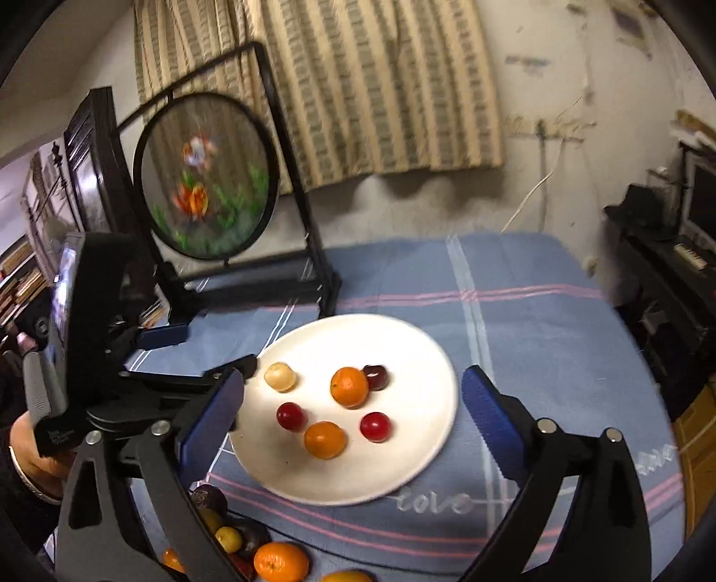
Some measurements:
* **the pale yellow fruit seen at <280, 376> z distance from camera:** 316 mm
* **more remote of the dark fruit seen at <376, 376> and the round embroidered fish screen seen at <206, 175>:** The round embroidered fish screen
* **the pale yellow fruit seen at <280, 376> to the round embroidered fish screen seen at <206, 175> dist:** 326 mm
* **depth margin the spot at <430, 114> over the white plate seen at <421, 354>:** 351 mm
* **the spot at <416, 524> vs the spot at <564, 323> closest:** The spot at <416, 524>
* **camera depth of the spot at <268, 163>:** 351 mm
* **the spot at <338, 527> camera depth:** 180 mm
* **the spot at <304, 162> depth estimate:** 839 mm
